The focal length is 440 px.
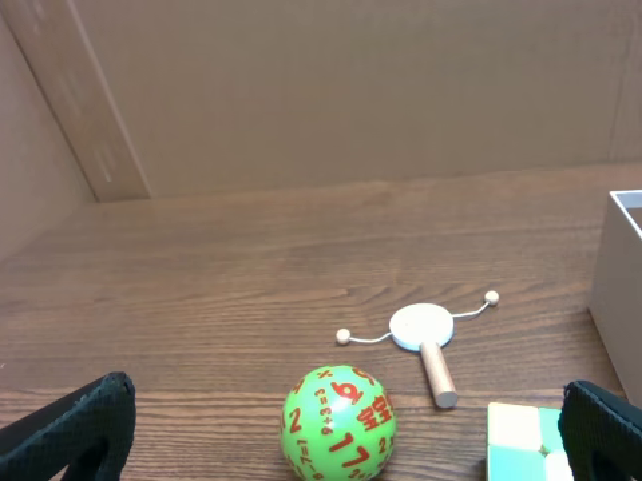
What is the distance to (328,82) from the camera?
21.69 inches

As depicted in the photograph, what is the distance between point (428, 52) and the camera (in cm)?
51.3

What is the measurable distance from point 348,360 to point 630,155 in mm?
477

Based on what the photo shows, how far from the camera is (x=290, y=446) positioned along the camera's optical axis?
22.7 centimetres

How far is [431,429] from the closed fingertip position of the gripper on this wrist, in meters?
0.204

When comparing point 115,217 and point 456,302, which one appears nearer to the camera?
point 456,302

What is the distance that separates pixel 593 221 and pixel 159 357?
0.441m

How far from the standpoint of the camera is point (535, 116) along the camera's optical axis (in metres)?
0.530

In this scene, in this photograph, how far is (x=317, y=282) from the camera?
0.427 metres

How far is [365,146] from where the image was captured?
23.14 inches

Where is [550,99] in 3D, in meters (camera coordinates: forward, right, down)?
(0.516, 0.284, -0.175)

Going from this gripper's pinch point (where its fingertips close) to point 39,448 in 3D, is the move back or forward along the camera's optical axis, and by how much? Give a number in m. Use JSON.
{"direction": "back", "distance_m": 0.025}

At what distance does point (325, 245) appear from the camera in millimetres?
486

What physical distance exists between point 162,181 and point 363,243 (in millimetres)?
358

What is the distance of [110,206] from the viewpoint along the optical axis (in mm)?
705

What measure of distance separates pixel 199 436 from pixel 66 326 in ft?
0.731

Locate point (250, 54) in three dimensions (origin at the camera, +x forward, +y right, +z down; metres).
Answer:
(0.549, -0.087, -0.233)

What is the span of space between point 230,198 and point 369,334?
0.372 meters

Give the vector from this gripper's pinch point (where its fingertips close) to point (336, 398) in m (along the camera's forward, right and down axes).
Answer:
(0.129, 0.002, 0.048)

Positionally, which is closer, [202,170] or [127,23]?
[127,23]

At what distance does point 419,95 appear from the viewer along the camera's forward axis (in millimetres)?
541

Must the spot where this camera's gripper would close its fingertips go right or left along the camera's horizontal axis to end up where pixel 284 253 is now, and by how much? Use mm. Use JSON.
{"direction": "left", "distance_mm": 46}

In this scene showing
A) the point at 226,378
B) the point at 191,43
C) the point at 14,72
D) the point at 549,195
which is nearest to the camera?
the point at 226,378

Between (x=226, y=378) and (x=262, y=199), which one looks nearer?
(x=226, y=378)

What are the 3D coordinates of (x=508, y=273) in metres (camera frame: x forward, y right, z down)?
(0.386, 0.173, 0.030)

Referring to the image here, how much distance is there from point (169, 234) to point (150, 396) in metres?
0.279

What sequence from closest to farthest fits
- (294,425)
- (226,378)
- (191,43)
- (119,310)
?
(294,425), (226,378), (119,310), (191,43)
